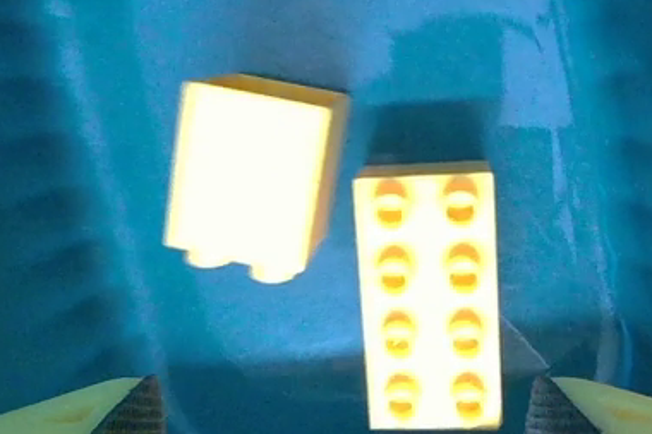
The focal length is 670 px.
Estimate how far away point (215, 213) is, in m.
0.151
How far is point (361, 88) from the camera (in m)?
0.174
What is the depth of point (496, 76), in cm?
16.7
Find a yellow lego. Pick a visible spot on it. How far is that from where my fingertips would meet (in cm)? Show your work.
Where the fingertips would meet: at (345, 412), depth ≈ 9.3 cm
Yellow lego: at (426, 217), depth ≈ 15.6 cm
Ahead = object depth - fingertip depth = 15.6 - 9.3 = 6.3 cm
Right of the fingertips ≈ 2.0 cm
Down from the fingertips ≈ -2.2 cm
Straight-line distance = sqrt(ahead^2 + right^2 + down^2) = sqrt(6.3^2 + 2.0^2 + (-2.2)^2) = 7.0 cm
